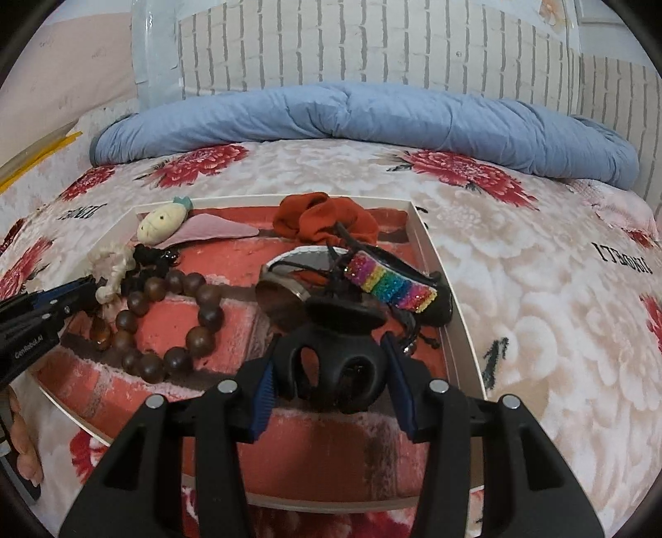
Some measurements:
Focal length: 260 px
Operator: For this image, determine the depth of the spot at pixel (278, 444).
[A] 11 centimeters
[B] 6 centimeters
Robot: A
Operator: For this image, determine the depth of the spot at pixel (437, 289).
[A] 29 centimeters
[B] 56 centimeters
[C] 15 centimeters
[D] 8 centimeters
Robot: C
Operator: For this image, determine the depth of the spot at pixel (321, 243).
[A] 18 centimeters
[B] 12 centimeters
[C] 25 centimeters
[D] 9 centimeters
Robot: A
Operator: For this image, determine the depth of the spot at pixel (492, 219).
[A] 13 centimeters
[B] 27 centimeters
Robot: B
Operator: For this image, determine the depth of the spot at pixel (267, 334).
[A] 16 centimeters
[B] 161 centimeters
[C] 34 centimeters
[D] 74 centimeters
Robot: A
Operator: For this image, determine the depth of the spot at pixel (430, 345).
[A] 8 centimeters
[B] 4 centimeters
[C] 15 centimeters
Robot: C
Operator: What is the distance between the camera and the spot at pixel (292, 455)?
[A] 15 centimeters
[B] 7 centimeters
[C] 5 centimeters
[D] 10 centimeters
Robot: D
